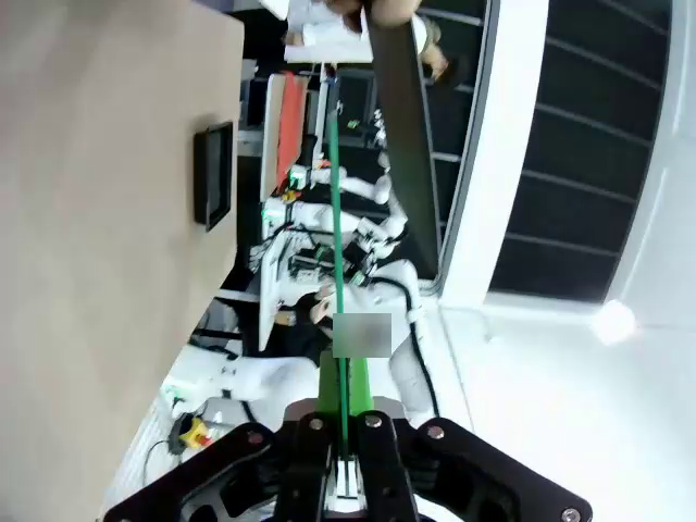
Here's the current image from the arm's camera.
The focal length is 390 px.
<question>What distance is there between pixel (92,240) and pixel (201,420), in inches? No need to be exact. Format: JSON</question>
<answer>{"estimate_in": 35}</answer>
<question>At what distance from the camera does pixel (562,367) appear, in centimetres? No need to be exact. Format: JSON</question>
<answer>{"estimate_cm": 436}</answer>
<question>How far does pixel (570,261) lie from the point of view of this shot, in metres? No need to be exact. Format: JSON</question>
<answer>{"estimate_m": 5.32}</answer>
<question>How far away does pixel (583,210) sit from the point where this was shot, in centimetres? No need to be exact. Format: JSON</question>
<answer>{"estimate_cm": 493}</answer>
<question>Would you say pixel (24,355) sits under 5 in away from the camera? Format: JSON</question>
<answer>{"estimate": false}</answer>
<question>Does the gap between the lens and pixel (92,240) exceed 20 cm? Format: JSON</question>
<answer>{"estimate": true}</answer>
